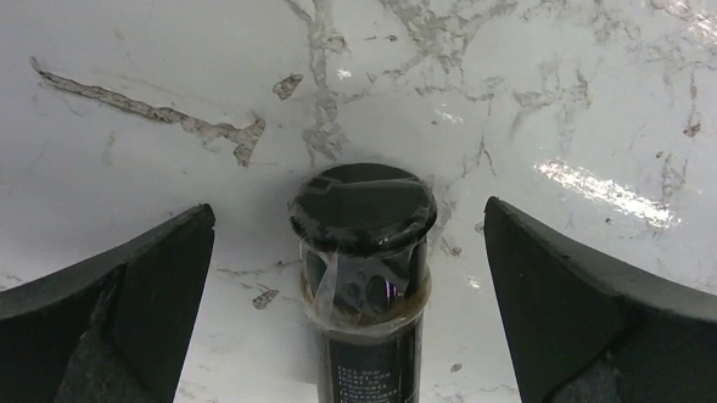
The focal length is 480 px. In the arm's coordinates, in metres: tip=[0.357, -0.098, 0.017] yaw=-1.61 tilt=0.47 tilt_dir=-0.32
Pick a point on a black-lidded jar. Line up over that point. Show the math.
Black-lidded jar: at (362, 217)
Going straight down, the gripper lands at: (346, 211)
Error right in the picture ≈ 0.002 m
Error up in the picture ≈ 0.012 m
Picture right, in the arm's axes = (cos(yaw), sin(yaw)) = (cos(-1.61), sin(-1.61)) = (-0.039, -0.999)
Picture up, in the arm's axes = (-sin(yaw), cos(yaw)) = (0.999, -0.039)
Move = error right × picture right + error up × picture up = 0.002 × (-0.039, -0.999) + 0.012 × (0.999, -0.039) = (0.012, -0.002) m
New position = tip + move = (0.357, -0.098) + (0.012, -0.002) = (0.369, -0.100) m
Distance to move = √(0.012² + (-0.002)²) = 0.012 m
Lined up to begin with (within 0.02 m)? 0.012 < 0.02, so yes
